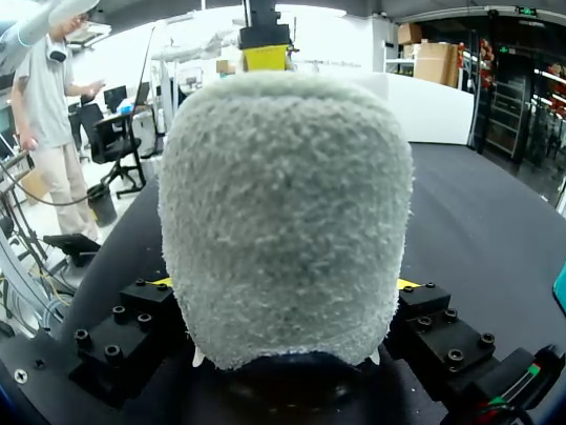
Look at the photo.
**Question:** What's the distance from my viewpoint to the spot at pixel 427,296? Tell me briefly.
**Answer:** The depth is 6.7 cm.

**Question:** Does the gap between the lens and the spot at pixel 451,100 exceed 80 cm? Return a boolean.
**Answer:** false

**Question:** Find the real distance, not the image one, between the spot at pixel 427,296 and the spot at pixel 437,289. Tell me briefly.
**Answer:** Somewhere around 0.8 cm.

